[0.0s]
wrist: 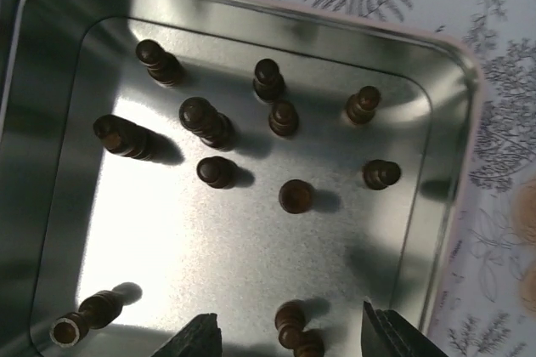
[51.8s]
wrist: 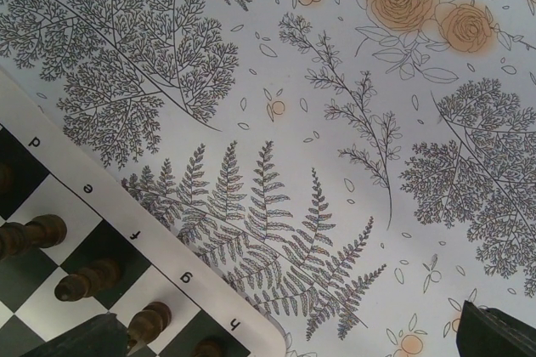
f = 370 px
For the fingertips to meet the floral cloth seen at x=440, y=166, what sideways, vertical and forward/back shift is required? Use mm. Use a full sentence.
Your fingertips get to the floral cloth seen at x=440, y=166 if you move the hand 79 mm to the right, 2 mm up and 126 mm forward.
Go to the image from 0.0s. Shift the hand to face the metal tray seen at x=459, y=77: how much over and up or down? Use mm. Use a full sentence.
In the wrist camera view, aligning the jaws with the metal tray seen at x=459, y=77 takes a move of 63 mm to the right and 54 mm up.
